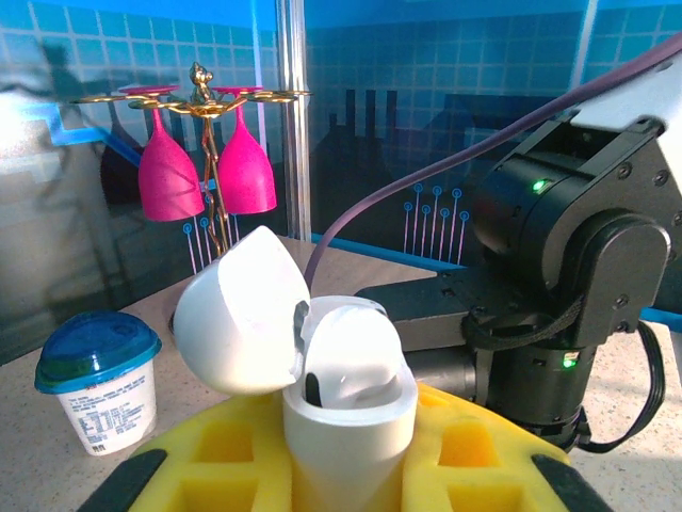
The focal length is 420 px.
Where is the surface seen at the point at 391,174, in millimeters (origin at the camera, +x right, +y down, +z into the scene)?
(97, -155, 797)

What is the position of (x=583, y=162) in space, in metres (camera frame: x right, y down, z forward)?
(0.103, -0.039, 0.175)

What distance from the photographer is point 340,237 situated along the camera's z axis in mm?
914

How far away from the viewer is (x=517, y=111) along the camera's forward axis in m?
0.646

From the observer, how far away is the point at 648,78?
17.5cm

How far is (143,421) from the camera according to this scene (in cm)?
39.0

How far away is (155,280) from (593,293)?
2.132ft

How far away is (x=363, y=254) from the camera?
34.34 inches

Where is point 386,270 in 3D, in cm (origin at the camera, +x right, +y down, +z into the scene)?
(8.1, 2.7, 74.4)

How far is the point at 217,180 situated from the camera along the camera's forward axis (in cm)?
46.9

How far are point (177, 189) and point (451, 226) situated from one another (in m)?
0.475

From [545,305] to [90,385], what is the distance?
34.3 centimetres

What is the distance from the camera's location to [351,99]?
2.586ft

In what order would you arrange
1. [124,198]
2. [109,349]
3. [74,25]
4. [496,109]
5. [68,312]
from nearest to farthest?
[109,349] → [74,25] → [68,312] → [124,198] → [496,109]

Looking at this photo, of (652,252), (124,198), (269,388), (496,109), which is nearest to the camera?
(269,388)

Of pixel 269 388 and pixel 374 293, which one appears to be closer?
pixel 269 388

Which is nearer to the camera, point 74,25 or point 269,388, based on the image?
point 269,388

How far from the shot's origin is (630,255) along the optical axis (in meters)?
0.154

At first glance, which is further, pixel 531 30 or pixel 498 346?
pixel 531 30

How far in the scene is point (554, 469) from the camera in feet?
0.191

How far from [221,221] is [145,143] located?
0.222 metres

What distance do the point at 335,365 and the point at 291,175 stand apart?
33.23 inches

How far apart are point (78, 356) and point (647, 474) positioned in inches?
19.66
